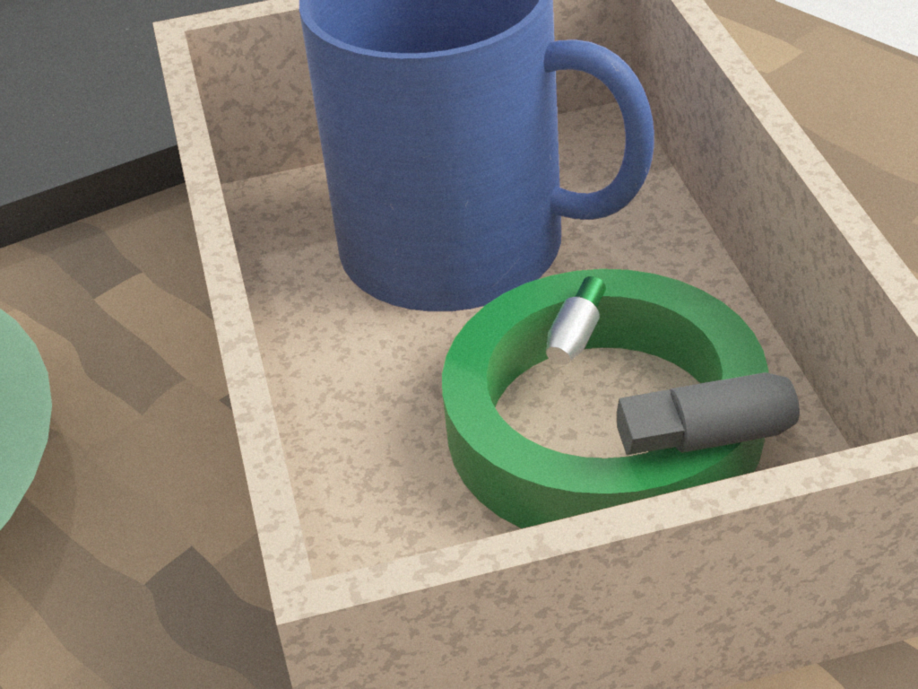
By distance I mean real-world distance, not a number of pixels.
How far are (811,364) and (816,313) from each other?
0.022m

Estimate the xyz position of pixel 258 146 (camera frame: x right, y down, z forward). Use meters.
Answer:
(-0.081, -0.080, 0.625)

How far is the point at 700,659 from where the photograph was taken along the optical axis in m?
0.425

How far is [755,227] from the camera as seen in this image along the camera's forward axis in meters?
0.539

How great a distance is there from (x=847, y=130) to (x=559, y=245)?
140mm

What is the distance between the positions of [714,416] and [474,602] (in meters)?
0.111

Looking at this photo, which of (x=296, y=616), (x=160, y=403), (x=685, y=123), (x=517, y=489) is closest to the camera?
(x=296, y=616)

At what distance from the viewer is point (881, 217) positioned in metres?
0.588

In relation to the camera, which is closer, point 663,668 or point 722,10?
point 663,668

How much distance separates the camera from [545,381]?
53.0cm

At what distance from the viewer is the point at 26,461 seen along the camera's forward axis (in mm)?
494

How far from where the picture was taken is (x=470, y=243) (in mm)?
542

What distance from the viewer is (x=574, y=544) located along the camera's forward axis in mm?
382

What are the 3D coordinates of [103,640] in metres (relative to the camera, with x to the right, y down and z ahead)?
(-0.108, 0.089, 0.466)

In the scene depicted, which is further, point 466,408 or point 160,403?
point 160,403

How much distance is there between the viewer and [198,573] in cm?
48.2

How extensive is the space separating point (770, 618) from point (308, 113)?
29.9 cm

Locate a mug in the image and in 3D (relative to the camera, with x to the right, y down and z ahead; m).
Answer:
[454,143], at (-0.001, -0.067, 0.513)
